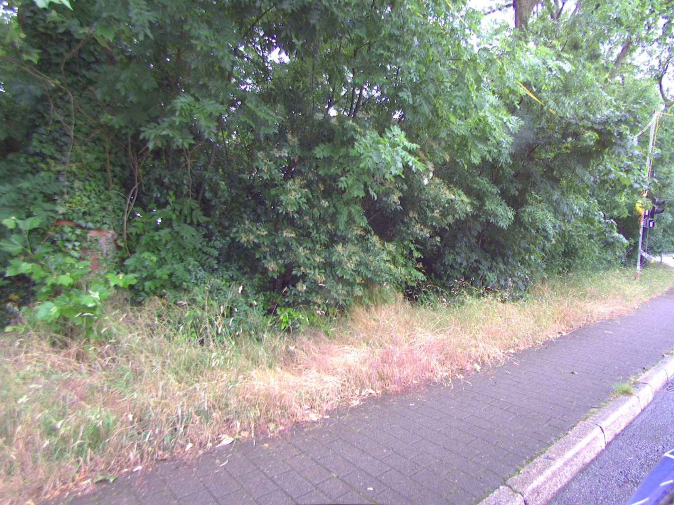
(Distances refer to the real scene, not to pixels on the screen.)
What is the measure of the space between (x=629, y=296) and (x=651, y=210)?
20.8ft

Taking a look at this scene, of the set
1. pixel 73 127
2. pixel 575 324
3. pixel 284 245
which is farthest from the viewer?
pixel 575 324

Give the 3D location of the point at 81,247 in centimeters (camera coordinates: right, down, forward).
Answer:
(-239, -5, 393)

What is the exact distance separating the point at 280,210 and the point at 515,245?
248 inches

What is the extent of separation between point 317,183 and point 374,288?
2074mm

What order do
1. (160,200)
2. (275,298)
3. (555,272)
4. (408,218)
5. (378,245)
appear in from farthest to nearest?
(555,272) > (408,218) > (378,245) > (275,298) > (160,200)

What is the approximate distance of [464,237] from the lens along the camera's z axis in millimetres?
7764

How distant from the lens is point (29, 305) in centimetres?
344

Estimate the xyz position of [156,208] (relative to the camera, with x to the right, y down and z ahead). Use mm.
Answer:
(-1929, -457, 4501)

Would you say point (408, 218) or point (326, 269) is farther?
point (408, 218)

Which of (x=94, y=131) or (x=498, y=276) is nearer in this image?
(x=94, y=131)

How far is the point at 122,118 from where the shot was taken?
3754mm

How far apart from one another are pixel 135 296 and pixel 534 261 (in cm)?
912

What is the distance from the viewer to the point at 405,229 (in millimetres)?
6000

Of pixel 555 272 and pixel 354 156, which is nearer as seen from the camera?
pixel 354 156

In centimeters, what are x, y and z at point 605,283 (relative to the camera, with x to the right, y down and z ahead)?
(675, 74, 1043)

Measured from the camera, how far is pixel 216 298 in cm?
445

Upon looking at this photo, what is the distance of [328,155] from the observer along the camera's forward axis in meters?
4.52

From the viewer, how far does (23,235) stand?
11.4 ft

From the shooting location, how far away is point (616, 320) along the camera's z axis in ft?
26.1

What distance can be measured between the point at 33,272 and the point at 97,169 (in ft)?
3.88

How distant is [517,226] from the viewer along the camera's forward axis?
28.1ft

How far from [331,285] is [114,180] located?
8.35 ft
